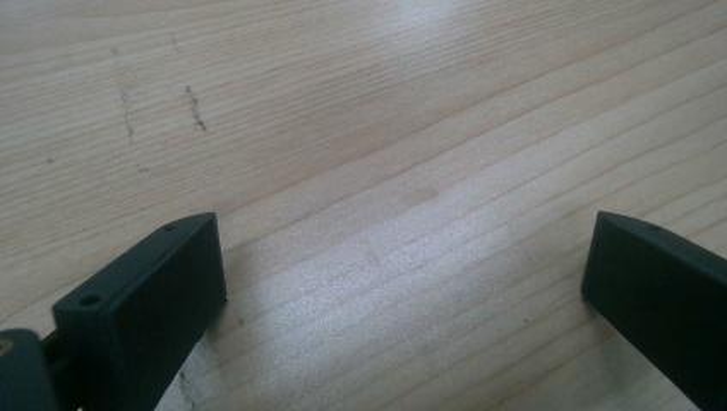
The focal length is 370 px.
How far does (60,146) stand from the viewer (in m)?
0.116

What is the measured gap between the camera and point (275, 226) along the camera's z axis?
0.346 feet

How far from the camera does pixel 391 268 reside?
0.101 meters

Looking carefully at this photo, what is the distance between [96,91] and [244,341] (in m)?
0.100

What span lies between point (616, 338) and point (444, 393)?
1.83 inches

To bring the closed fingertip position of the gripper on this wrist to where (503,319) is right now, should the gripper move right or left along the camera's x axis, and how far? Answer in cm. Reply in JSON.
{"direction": "right", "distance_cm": 2.7}

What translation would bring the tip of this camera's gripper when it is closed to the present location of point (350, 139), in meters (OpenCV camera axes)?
(-0.014, -0.028, 0.004)

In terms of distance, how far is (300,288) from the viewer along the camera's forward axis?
3.88 inches

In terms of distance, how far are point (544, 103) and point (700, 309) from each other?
8.1 centimetres

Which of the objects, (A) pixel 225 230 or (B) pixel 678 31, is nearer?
(A) pixel 225 230

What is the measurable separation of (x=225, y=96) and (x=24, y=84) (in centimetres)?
6.9

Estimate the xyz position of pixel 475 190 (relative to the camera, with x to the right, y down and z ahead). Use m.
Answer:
(0.033, -0.004, 0.111)

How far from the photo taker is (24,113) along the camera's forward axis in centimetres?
12.1

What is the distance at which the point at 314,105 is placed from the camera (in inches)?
4.85

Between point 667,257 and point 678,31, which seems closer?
point 667,257

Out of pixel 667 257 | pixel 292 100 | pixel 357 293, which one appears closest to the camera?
pixel 667 257

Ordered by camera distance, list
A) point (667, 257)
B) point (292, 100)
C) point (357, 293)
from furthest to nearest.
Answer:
point (292, 100)
point (357, 293)
point (667, 257)

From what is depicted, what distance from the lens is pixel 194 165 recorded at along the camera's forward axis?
0.372ft

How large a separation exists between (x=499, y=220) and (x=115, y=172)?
11.6 cm

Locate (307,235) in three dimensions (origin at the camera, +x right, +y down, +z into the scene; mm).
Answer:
(-16, 8, 105)

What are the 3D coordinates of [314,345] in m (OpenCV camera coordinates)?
(-0.012, 0.035, 0.093)

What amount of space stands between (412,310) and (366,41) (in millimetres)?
96

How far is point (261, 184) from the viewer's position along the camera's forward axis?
4.37 inches

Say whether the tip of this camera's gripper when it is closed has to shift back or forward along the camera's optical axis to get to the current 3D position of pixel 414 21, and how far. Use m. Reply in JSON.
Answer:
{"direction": "forward", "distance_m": 0.026}

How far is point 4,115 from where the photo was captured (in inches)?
4.72

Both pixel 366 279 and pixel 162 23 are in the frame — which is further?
pixel 162 23

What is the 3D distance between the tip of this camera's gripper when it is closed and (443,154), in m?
0.028
